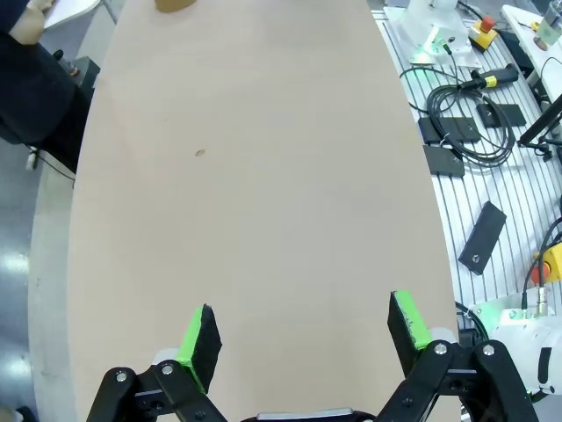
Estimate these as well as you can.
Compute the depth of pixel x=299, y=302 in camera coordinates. 41.0 centimeters
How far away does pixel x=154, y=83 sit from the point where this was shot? 53.7 centimeters
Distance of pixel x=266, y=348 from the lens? 39.5 centimeters
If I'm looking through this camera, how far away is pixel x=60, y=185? 148.7 centimeters
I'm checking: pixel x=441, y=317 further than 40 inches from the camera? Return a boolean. False
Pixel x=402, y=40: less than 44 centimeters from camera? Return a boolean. False
